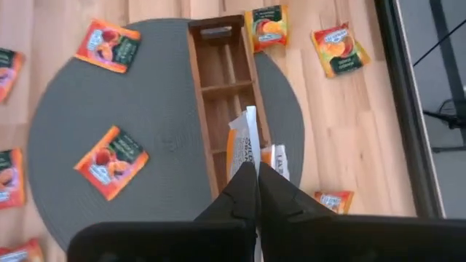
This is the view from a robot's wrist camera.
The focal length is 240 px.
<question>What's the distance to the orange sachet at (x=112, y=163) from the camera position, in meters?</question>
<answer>0.309 m from the camera.</answer>
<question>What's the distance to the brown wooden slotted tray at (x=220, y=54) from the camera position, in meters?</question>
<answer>0.337 m from the camera.</answer>
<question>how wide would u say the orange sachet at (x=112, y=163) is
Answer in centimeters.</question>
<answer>Close to 7.6 cm.</answer>
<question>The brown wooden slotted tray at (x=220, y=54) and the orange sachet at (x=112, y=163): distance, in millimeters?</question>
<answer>approx 210 mm</answer>
